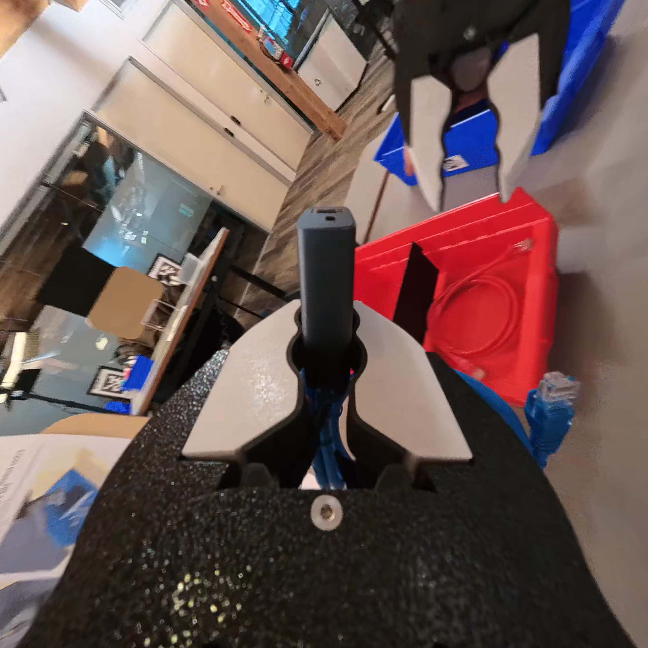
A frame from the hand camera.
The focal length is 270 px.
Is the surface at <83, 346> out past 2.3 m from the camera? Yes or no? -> Yes
